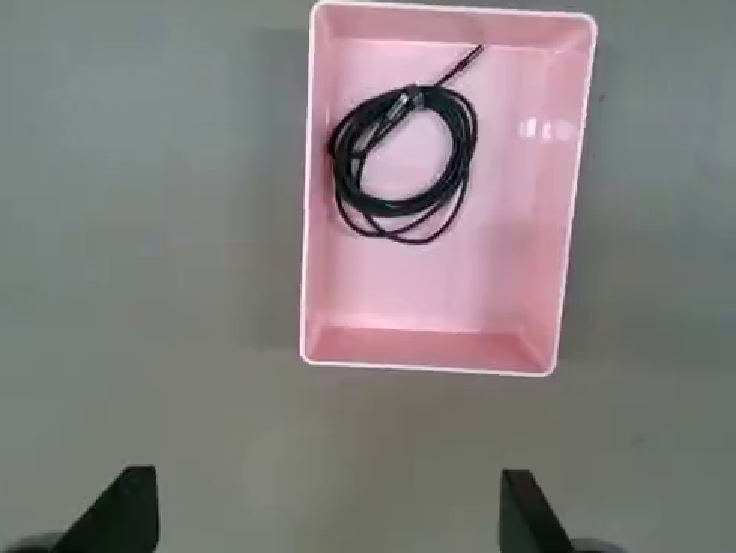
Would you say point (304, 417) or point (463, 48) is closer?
point (463, 48)

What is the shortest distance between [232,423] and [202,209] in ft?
0.809

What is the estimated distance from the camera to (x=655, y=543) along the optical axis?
701mm

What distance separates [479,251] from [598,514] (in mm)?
357

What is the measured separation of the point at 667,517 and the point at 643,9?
573 mm

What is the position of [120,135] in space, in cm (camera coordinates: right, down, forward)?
(-25.8, -14.7, 60.7)

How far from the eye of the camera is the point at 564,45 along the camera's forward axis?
21.67 inches

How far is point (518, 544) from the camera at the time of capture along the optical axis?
0.118m

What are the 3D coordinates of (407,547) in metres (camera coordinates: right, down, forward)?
(0.048, 0.331, 0.702)

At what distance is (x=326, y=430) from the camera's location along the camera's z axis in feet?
2.202

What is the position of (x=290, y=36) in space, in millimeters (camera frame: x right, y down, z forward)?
(-78, -241, 588)

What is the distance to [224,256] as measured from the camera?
2.073ft

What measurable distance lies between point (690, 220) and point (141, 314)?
1.984ft

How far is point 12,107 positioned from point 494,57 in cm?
49.9

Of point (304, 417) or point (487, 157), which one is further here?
point (304, 417)

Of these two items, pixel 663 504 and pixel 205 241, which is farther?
pixel 663 504

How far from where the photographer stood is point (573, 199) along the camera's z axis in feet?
1.708

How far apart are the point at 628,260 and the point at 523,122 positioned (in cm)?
18.9

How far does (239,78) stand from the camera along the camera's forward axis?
23.46 inches

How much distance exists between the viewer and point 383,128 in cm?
59.5

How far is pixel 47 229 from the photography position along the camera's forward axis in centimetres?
62.7
